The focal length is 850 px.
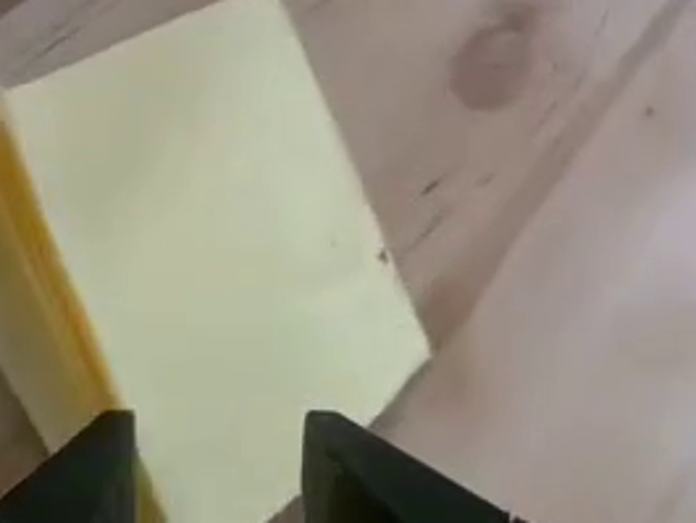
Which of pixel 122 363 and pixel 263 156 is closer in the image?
pixel 122 363

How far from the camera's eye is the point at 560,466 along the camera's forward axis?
203mm

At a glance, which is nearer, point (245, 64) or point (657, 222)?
point (245, 64)

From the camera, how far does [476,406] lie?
0.613 ft

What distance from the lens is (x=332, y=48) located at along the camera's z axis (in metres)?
0.17

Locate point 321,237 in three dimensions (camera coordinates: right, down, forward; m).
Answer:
(-0.006, -0.004, 0.160)

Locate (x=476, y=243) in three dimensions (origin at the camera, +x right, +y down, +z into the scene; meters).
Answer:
(0.026, -0.004, 0.191)

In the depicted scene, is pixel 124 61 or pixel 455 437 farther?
pixel 455 437

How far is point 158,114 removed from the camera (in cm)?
13.7

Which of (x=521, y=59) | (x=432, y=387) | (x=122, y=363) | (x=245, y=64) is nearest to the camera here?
(x=122, y=363)

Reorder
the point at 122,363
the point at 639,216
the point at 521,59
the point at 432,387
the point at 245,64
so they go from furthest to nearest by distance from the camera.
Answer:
the point at 639,216 → the point at 521,59 → the point at 432,387 → the point at 245,64 → the point at 122,363

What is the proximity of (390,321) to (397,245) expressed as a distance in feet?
0.05

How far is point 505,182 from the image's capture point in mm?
198

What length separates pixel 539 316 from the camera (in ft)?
0.66

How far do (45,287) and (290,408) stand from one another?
5.4cm

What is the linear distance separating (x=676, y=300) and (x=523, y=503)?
74 millimetres

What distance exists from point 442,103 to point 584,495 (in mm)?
95

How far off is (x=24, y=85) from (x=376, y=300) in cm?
7.8

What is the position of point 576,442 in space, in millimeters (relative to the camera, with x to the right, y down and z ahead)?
(50, 42, 207)

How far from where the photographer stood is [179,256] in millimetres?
137

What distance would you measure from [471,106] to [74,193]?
0.10 metres

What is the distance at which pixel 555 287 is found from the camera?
0.21 meters

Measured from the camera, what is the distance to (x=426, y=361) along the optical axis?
17.7 centimetres
